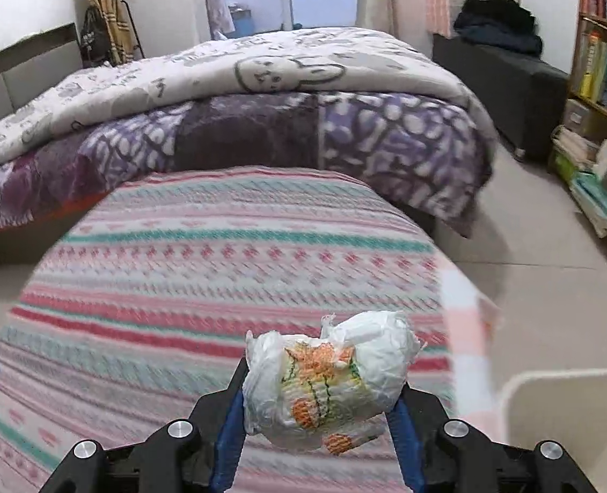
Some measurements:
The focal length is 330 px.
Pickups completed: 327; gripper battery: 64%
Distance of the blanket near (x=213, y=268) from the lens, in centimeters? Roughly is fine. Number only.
37
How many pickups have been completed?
327 pickups
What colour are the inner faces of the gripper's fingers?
The inner faces of the gripper's fingers are blue.
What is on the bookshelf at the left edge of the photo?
The bookshelf is at the right edge, not the left, and it holds books and other items.
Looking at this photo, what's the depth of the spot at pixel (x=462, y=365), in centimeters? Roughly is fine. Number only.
25
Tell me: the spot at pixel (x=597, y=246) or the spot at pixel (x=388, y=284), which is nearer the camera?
spot at pixel (x=388, y=284)
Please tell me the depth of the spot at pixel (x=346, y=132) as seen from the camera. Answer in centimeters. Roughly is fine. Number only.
52
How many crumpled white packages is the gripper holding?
The gripper is holding one crumpled white package.
